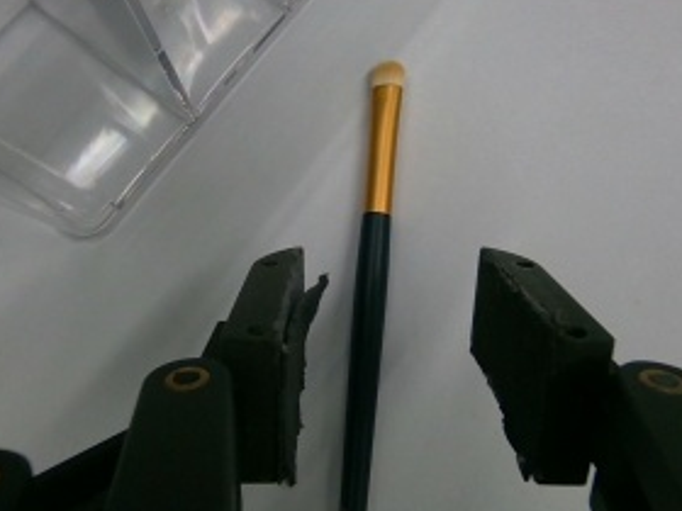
Give me the depth of the thin make-up brush at [381, 173]. (in centimeters) -> 13.8
Tell me how far into the scene pixel [349, 86] sits, measured from the camera. (in centimeters) -> 14.7
how far away is pixel [142, 96] from the camera in this shot
(in centimeters) -> 14.1
In three-dimensional space, how far apart are pixel [624, 305] and the thin make-up brush at [381, 173] (centimeters)? -> 7.5
quick q: pixel [500, 427] under 6.9 centimeters from the cam? -> No.
What is the depth value of pixel [315, 83] (centimeters)? -> 14.7
Tell me the distance between the camera and pixel [32, 200]. (in centimeters) -> 13.7
what depth is pixel [198, 135] at
(in centimeters) -> 14.3
